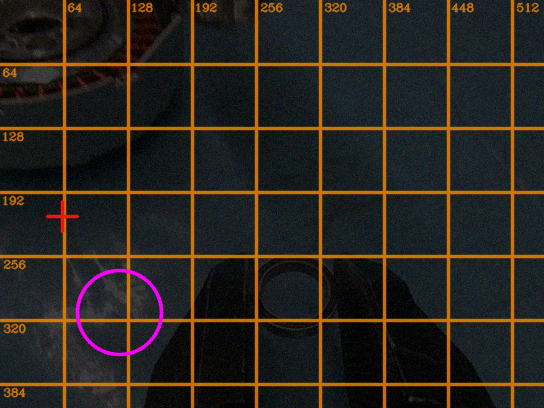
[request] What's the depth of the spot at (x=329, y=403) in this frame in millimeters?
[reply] 107mm from the camera.
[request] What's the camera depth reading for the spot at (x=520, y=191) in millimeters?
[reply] Looks like 164mm.
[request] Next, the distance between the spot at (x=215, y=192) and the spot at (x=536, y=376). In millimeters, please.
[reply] ~103mm
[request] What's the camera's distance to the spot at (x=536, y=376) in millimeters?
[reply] I'd estimate 122mm.
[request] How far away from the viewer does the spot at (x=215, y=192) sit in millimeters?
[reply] It's roughly 145mm from the lens.
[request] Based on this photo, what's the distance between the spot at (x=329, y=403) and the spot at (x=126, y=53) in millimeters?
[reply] It's about 114mm.
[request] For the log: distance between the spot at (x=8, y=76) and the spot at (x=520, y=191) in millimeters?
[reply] The distance is about 168mm.
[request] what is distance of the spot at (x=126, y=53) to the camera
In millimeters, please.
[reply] Approximately 139mm.
